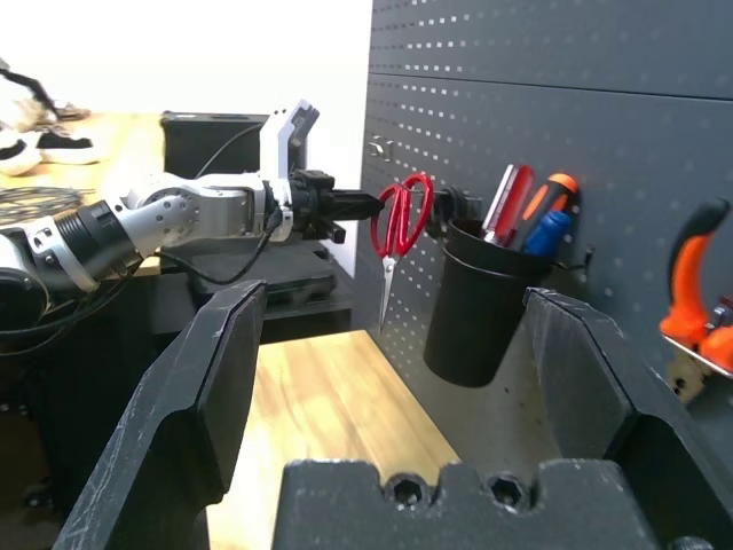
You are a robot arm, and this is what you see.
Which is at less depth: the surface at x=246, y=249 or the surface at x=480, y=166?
The surface at x=480, y=166.
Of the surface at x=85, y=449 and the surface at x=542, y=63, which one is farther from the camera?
The surface at x=85, y=449.
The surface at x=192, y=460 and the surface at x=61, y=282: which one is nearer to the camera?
The surface at x=192, y=460.
